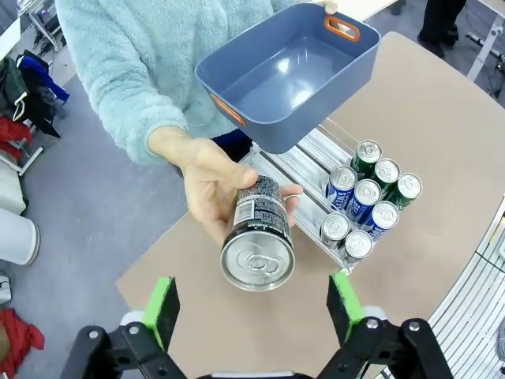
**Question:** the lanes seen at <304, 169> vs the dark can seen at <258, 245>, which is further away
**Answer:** lanes

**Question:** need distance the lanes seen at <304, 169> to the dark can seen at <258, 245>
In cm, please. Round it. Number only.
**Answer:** 51

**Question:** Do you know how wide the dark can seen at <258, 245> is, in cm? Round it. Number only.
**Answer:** 5

